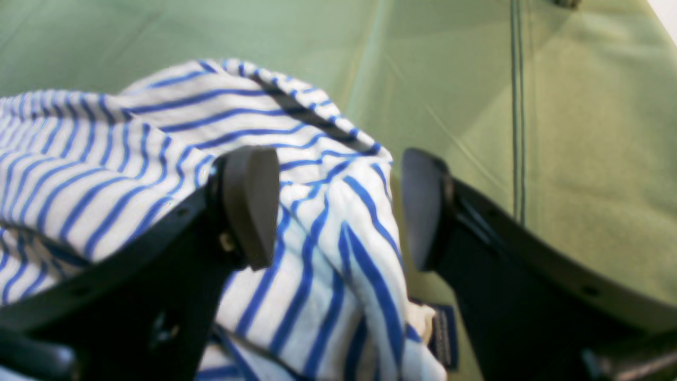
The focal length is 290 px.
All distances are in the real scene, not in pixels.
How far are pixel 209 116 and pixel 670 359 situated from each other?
258mm

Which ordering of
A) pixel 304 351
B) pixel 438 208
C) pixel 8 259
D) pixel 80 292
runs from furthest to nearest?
1. pixel 8 259
2. pixel 304 351
3. pixel 438 208
4. pixel 80 292

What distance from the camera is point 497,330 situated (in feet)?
0.224

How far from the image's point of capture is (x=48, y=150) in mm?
236

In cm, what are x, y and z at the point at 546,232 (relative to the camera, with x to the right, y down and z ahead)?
(13.1, 2.6, 18.2)

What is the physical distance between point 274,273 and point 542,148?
0.208 metres

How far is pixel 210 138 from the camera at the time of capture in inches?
9.00

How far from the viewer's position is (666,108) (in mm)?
225

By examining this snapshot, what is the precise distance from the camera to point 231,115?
230 millimetres

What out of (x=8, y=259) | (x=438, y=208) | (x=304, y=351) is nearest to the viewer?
(x=438, y=208)

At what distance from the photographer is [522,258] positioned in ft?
0.198

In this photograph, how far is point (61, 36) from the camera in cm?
31.9

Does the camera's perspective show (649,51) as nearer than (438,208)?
No

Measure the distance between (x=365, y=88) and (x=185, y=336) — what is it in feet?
0.749

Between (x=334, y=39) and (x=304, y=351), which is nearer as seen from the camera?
(x=304, y=351)

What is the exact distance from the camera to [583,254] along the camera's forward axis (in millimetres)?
174

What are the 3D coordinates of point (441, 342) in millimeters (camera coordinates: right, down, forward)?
(54, 80, 153)

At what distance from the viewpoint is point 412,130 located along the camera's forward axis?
8.94 inches

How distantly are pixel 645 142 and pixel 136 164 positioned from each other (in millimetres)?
383

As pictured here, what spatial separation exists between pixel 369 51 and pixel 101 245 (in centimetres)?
25.8

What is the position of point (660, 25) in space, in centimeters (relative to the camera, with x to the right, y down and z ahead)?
(31.7, -16.3, 27.8)

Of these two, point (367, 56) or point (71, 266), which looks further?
point (367, 56)

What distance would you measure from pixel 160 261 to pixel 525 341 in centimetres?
8.0
